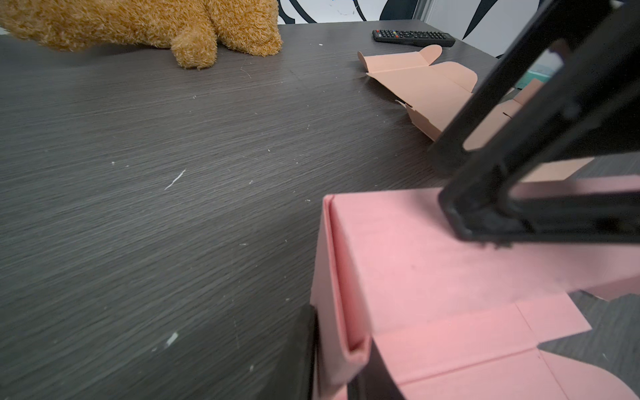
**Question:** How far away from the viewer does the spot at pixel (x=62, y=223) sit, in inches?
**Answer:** roughly 6.4 inches

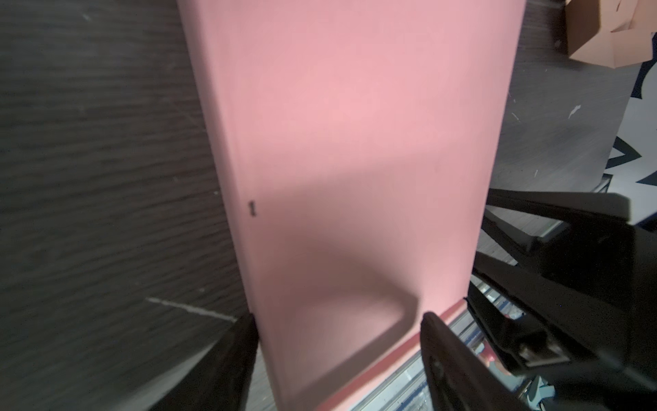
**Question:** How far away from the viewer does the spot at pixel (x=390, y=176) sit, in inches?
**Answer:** roughly 2.9 inches

